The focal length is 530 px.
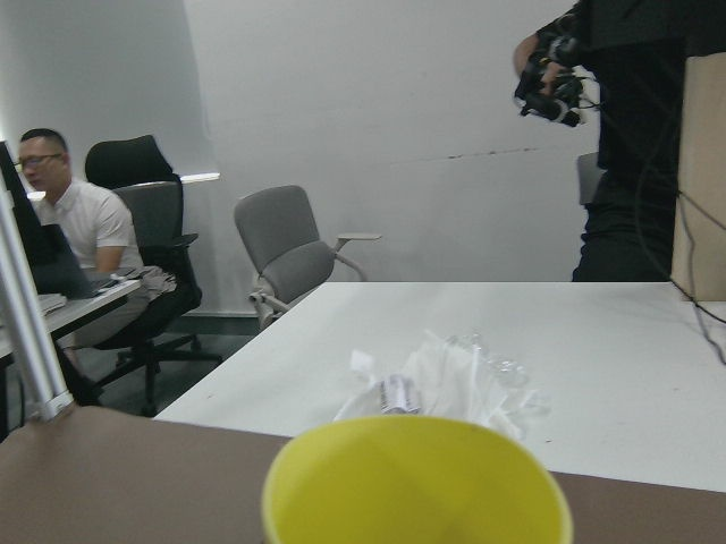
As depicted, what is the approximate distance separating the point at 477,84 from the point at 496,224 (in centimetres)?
56.5

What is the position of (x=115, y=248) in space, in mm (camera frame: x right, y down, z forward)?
(-890, -95, 1890)

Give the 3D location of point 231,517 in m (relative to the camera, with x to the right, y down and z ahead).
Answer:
(-0.111, 0.204, 0.444)

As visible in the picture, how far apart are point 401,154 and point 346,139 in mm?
253

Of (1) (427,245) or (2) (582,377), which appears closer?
(2) (582,377)

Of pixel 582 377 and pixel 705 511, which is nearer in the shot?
pixel 705 511

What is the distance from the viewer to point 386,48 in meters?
2.125

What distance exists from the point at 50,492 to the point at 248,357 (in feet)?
1.393

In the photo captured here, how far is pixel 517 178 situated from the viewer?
6.931ft

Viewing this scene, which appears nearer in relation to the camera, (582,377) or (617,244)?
(582,377)

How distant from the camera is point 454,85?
2.085m

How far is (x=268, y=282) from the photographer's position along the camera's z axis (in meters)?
1.857

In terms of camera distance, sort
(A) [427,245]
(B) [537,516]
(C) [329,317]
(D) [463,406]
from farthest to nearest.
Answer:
(A) [427,245], (C) [329,317], (D) [463,406], (B) [537,516]

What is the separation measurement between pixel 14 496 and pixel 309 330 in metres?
0.550

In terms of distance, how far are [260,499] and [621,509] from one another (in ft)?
1.042

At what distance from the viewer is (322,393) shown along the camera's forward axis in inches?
29.82

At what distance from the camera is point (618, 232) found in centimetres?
111.8

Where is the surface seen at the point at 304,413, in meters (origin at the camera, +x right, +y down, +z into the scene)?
(-0.079, 0.186, 0.710)

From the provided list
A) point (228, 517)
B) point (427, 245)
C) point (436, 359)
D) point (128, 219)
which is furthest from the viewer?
point (427, 245)

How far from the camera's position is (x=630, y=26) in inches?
31.31

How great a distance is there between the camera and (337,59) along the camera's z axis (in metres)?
2.204

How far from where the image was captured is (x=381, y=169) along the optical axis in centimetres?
228.8

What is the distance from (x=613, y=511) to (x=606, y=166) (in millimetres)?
903
